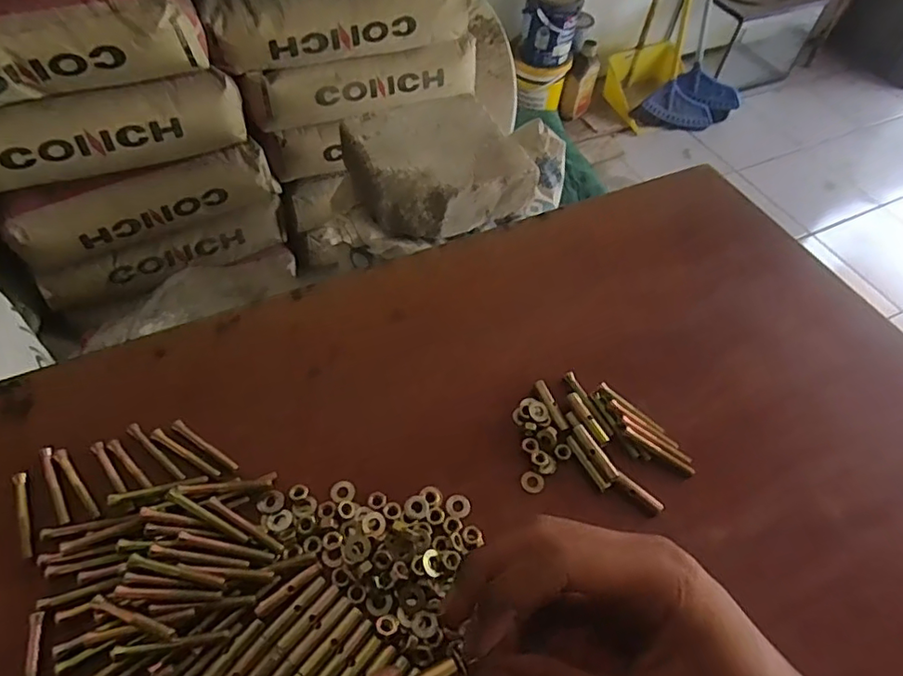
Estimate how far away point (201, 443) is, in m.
0.327
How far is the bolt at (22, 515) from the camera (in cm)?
29.5
